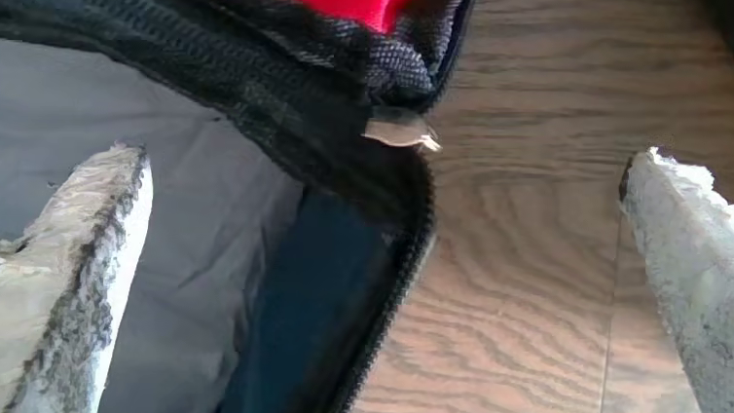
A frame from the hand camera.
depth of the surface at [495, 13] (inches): 10.3
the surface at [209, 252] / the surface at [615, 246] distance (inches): 7.4
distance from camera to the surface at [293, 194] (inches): 11.1
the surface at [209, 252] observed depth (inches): 11.3
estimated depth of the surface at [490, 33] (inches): 10.4
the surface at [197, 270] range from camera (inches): 11.5
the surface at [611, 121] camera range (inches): 10.9
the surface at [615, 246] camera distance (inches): 11.6
